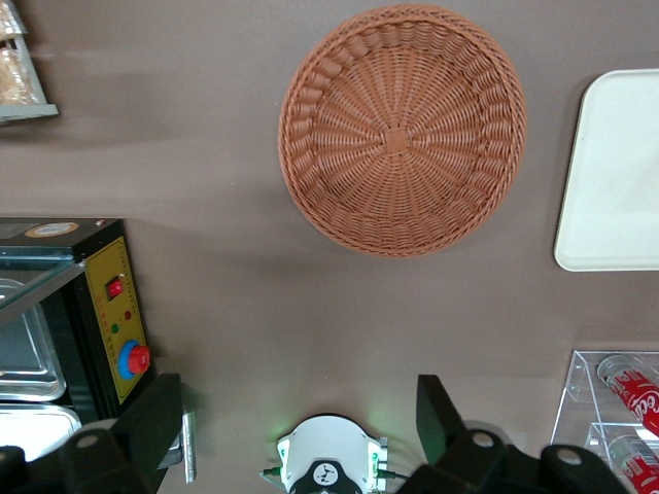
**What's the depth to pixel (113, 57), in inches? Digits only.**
20.0

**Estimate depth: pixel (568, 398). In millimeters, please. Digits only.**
672

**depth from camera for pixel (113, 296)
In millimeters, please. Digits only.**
563

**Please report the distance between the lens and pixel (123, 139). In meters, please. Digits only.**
0.547

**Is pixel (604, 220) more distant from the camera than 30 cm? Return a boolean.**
true

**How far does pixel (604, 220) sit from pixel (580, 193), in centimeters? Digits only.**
5.7

